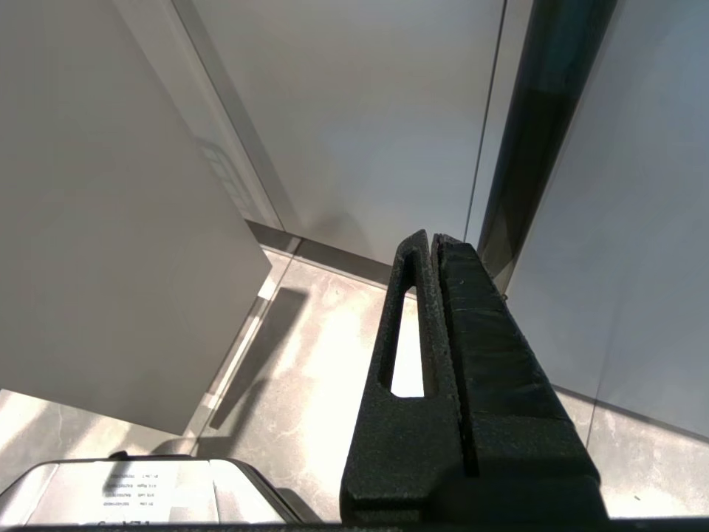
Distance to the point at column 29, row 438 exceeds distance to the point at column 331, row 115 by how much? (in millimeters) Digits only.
316

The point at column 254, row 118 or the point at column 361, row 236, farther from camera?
point at column 361, row 236

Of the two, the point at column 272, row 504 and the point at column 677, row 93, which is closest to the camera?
point at column 677, row 93

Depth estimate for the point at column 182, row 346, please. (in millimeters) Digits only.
667

